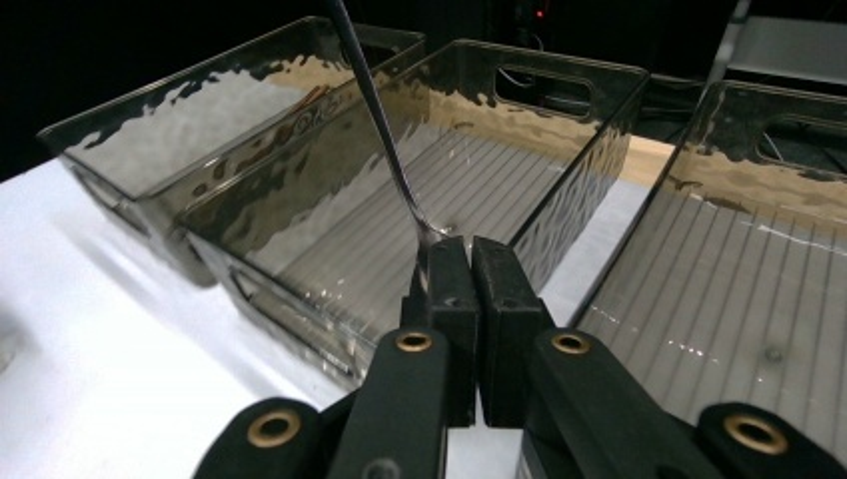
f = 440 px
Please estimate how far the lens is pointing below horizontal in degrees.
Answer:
44
